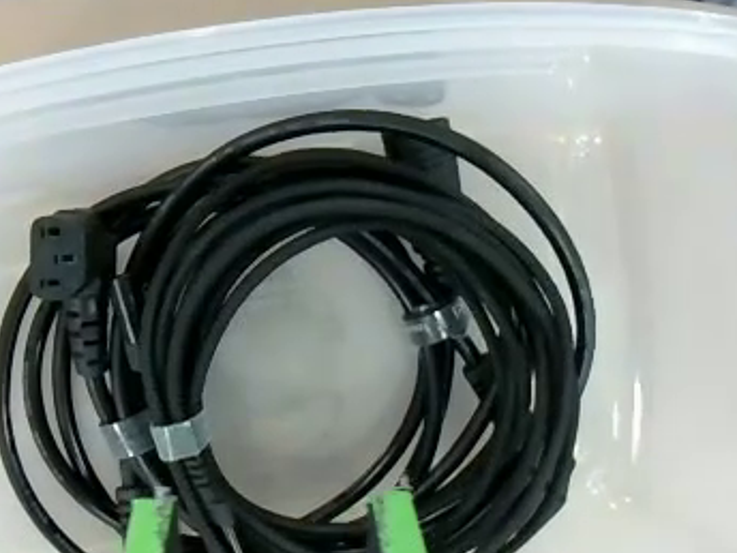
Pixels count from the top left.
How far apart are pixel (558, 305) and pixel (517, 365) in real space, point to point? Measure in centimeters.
2.5
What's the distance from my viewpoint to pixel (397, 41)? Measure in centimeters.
17.5
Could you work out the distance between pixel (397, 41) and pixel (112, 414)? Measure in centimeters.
14.4
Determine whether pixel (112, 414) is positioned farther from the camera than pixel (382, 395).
No
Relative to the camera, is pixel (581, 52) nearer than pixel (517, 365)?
Yes
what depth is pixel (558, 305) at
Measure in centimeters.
22.8
